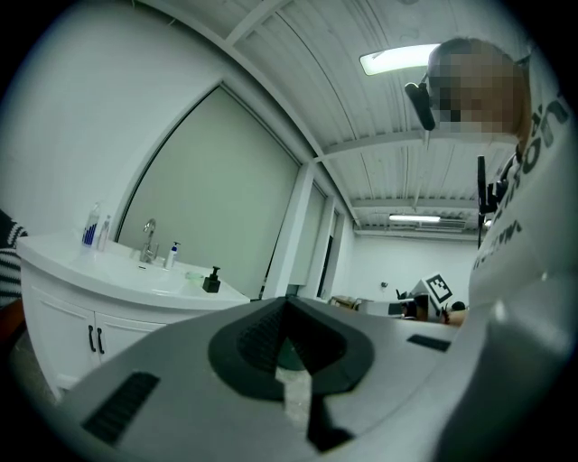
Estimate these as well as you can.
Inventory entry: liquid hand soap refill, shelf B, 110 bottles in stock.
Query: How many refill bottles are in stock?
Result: 110 bottles
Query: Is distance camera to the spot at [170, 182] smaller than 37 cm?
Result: No
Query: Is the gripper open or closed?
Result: The gripper looks closed, with its dark fingers meeting at the tips.
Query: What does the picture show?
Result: A fisheye view from a gripper in a white room, with a sink counter and bottles on the left and a person with a blurred face on the right.
